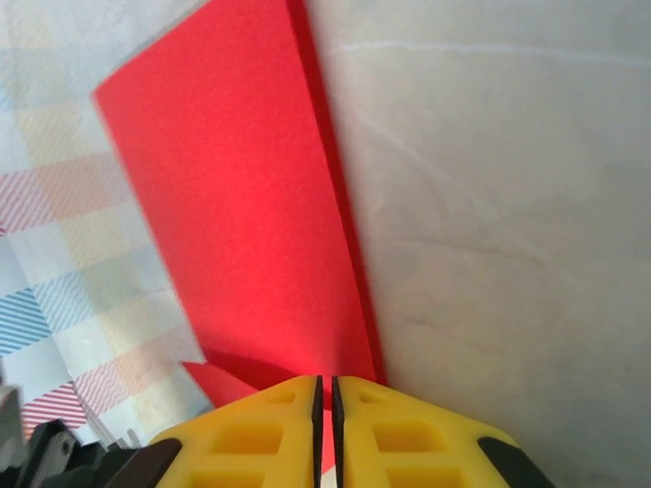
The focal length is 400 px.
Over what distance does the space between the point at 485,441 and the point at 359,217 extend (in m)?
0.043

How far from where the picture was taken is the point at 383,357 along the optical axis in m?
0.086

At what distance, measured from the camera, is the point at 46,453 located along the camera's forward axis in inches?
6.72

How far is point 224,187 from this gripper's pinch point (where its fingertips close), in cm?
5.6

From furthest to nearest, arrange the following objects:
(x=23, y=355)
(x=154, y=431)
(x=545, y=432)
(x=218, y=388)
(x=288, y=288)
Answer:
(x=23, y=355)
(x=154, y=431)
(x=218, y=388)
(x=288, y=288)
(x=545, y=432)

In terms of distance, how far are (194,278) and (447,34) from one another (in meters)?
0.108

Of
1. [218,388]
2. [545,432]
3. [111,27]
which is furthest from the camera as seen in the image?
[218,388]

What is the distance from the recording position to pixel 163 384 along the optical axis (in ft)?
0.759

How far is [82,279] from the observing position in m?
0.288

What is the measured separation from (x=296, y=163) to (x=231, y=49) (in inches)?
1.06

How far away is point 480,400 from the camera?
7.2cm

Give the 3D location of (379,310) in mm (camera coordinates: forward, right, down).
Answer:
(82, 12, 13)

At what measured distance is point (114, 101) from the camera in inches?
5.17

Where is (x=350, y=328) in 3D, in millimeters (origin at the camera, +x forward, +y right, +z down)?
(84, 6, 17)

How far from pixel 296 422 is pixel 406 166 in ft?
0.153

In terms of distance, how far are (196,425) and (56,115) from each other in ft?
0.627

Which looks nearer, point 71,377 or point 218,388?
point 218,388

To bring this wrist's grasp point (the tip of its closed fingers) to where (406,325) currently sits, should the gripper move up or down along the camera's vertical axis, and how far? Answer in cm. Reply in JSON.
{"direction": "up", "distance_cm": 1.9}

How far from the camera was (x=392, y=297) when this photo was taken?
0.258 ft

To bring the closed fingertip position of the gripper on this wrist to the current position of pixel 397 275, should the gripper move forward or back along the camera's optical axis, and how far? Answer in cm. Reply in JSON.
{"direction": "back", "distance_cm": 1.7}

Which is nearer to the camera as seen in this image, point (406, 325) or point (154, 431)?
point (406, 325)

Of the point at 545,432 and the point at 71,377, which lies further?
the point at 71,377

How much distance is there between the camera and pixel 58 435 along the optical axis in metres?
0.180

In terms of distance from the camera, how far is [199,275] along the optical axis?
131 millimetres

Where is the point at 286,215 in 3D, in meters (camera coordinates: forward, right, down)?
(0.085, -0.007, -0.006)

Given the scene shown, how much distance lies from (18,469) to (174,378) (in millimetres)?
70

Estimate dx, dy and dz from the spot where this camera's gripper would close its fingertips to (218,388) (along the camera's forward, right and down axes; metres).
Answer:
(0.069, -0.043, 0.023)
